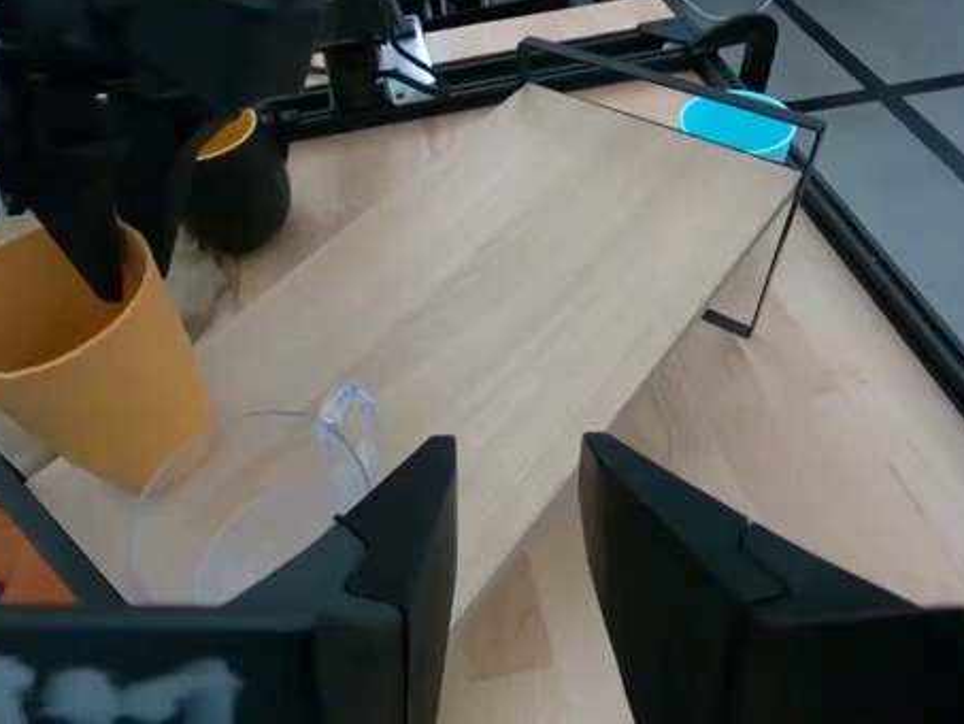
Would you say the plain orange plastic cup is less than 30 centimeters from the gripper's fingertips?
Yes
